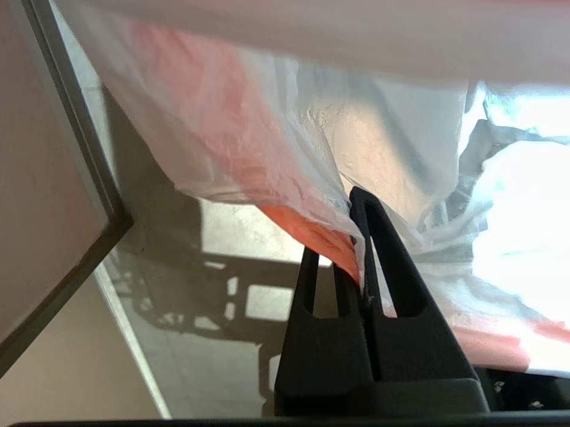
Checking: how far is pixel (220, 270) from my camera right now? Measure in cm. 56.3
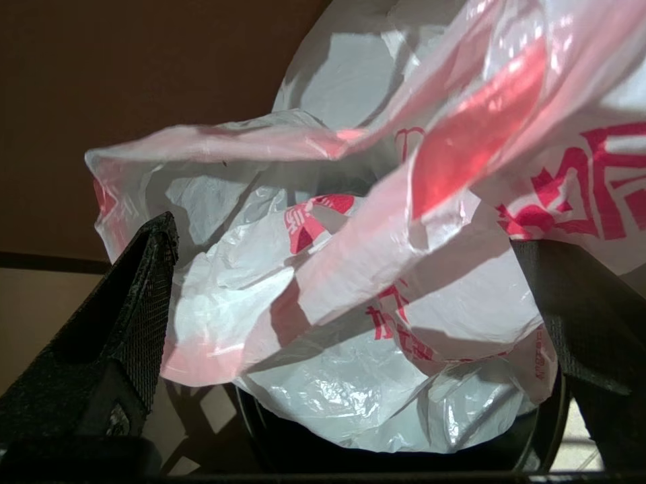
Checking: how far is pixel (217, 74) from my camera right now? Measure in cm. 62.7
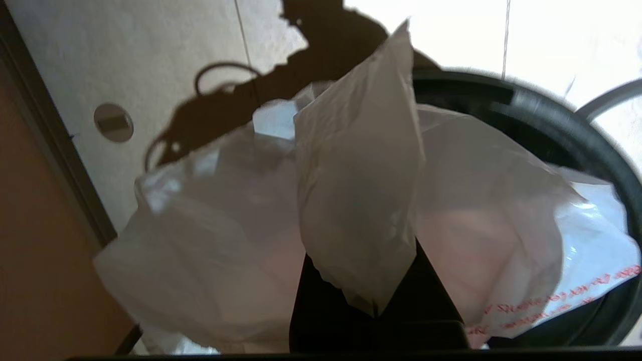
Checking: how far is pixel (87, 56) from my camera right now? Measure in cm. 43.3
